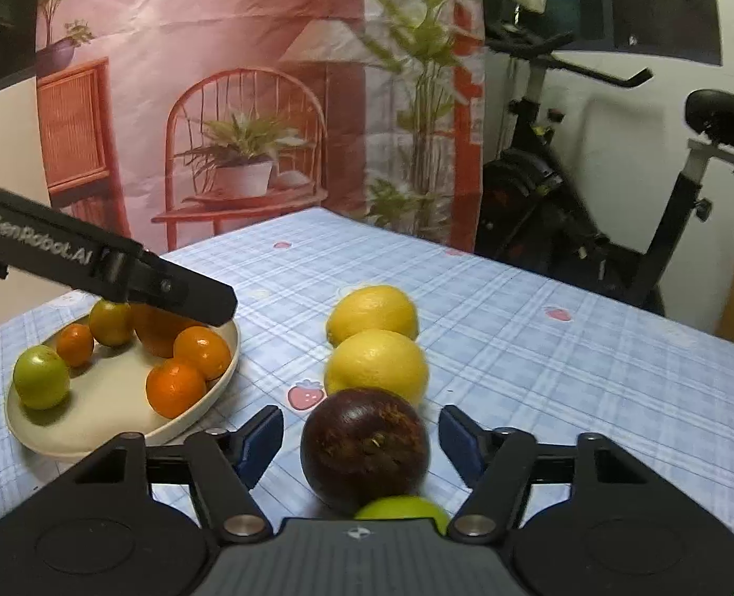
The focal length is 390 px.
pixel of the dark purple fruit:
(364,449)
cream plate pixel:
(99,421)
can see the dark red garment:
no
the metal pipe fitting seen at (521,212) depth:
not found
